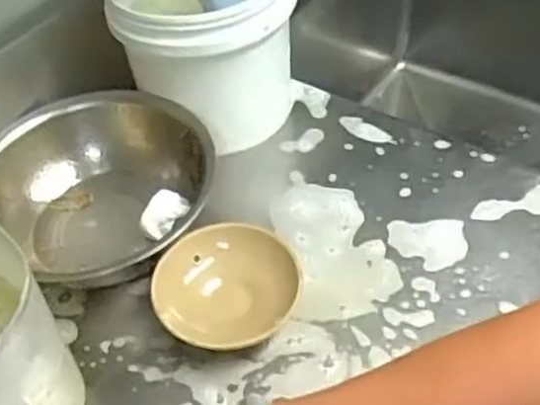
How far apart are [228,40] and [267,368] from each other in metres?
0.343

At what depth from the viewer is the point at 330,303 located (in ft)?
2.352

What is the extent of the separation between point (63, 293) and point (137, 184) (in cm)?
16.8

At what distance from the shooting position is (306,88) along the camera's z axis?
941mm

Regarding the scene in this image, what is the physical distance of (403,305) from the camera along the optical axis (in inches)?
27.90

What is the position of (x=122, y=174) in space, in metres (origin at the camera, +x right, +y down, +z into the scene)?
(-0.177, -0.034, 0.850)

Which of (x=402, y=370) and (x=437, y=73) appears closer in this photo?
(x=402, y=370)

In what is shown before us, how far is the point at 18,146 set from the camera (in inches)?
31.60

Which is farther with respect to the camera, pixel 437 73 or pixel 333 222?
pixel 437 73

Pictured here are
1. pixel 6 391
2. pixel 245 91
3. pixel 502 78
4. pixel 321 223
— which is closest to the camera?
pixel 6 391

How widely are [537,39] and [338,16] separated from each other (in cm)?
35.6

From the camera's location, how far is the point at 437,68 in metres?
1.404

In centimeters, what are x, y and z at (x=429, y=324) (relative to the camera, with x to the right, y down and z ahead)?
(15.4, 11.8, 69.5)

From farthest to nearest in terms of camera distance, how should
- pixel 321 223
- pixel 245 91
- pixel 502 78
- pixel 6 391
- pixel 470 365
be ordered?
pixel 502 78, pixel 245 91, pixel 321 223, pixel 6 391, pixel 470 365

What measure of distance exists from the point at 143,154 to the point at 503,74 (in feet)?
2.489

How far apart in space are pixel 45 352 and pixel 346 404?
25.9 centimetres

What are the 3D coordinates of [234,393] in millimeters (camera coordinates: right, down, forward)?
(-33, 177, 658)

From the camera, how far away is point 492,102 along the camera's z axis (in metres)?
1.357

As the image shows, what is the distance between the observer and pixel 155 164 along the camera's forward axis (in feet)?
2.793

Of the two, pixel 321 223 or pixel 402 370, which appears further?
pixel 321 223

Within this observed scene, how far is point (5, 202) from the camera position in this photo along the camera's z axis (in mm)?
788

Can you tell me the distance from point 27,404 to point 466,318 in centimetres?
41.0

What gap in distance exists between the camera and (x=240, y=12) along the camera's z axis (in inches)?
29.18
